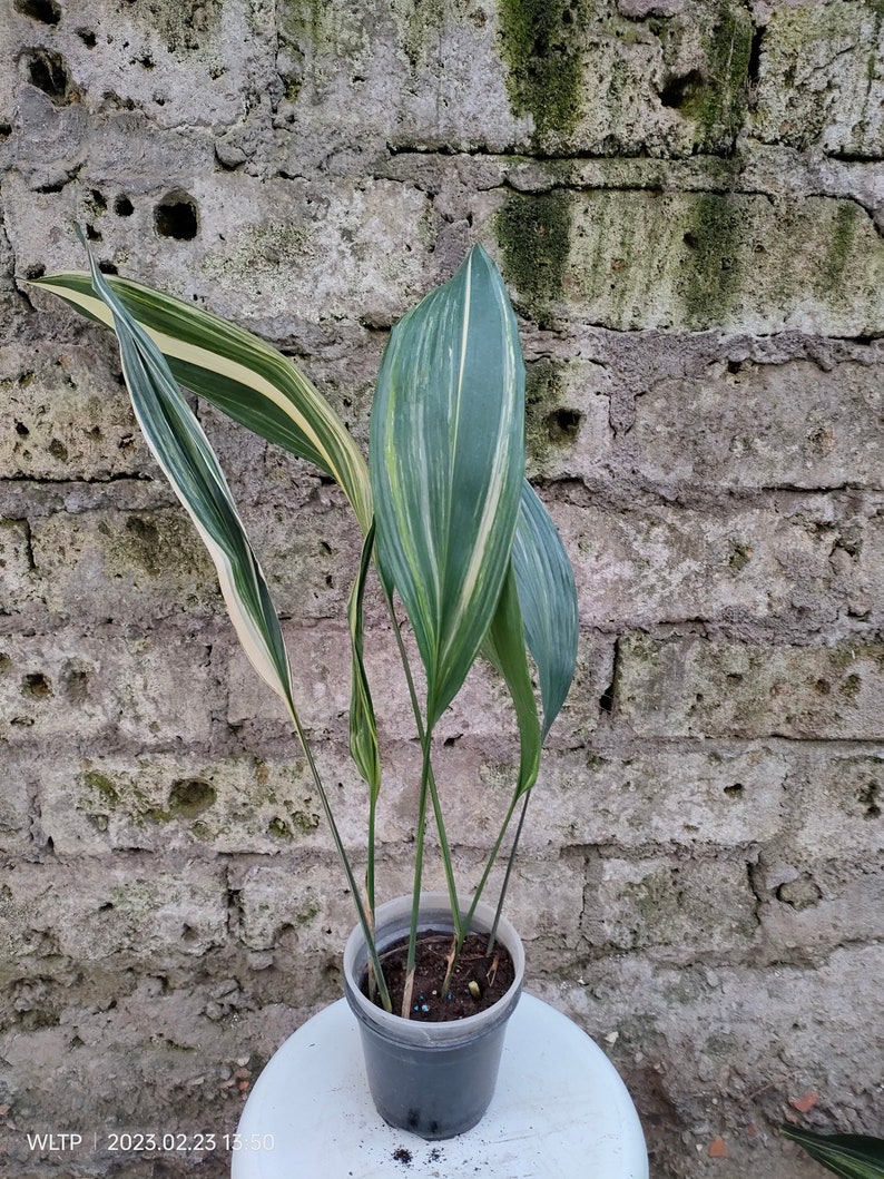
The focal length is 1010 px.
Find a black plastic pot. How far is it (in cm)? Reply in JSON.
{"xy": [429, 1053], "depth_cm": 72.3}
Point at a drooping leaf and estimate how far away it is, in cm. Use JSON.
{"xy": [217, 527], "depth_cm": 66.8}
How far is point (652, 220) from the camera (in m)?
0.952
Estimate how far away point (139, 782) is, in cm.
107.8
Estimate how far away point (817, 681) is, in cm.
106.0
